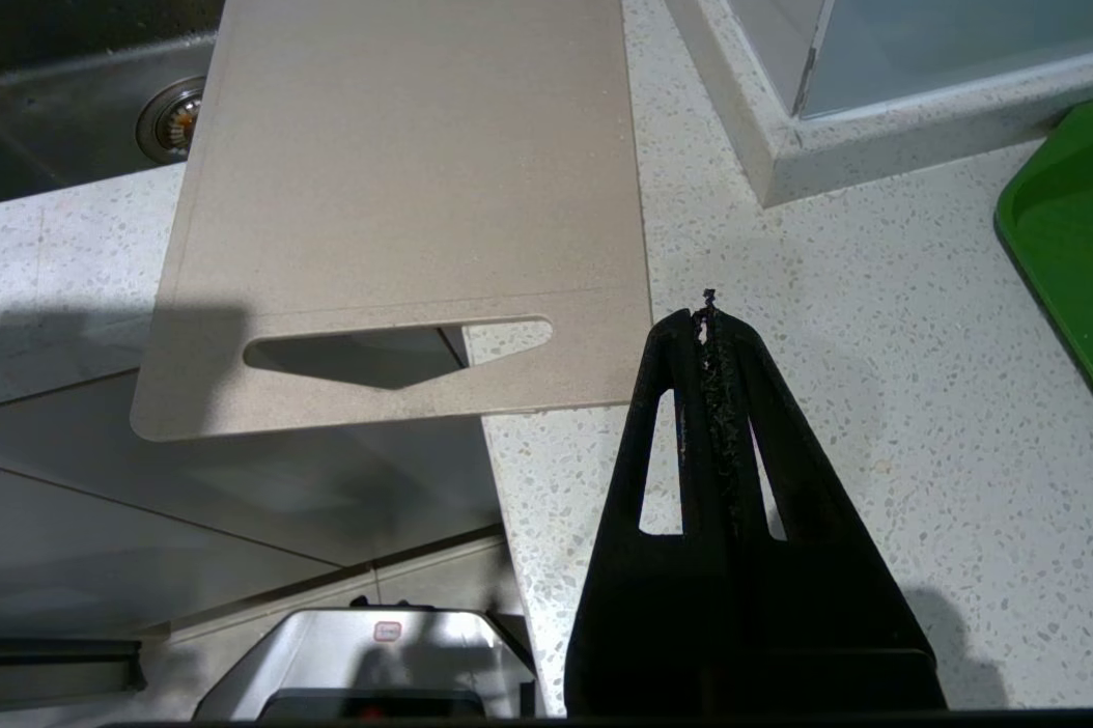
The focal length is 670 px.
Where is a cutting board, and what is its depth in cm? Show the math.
Position in the image: (412, 195)
Edge pixels: (177, 213), (636, 177)
Size in the image = sqrt((636 - 177)^2 + (213 - 177)^2) = 460 px
Physical size ≈ 24.9 cm
Distance = focal length * physical size / size in the image = 670 * 24.9 / 460 = 36.3 cm
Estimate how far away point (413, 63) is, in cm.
39.5
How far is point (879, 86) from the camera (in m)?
0.32
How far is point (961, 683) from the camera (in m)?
0.26
